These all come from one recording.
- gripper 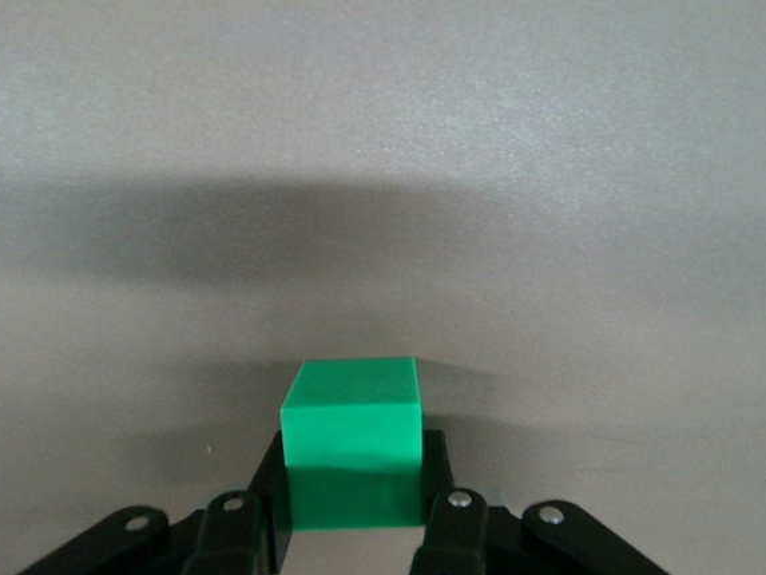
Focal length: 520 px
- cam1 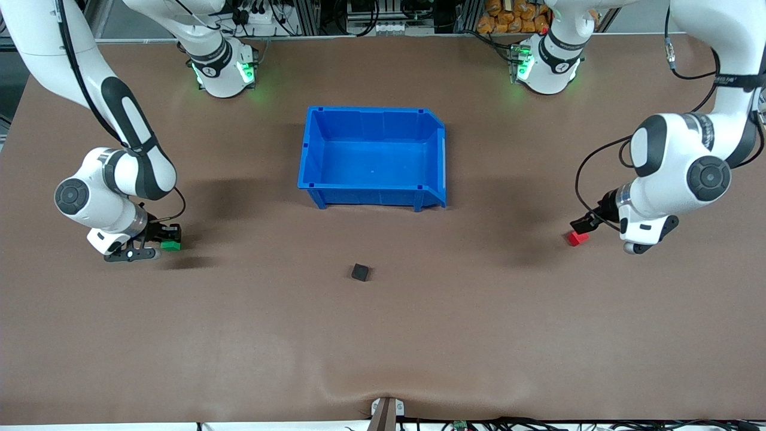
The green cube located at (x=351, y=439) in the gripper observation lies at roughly 125 millimeters from the camera.
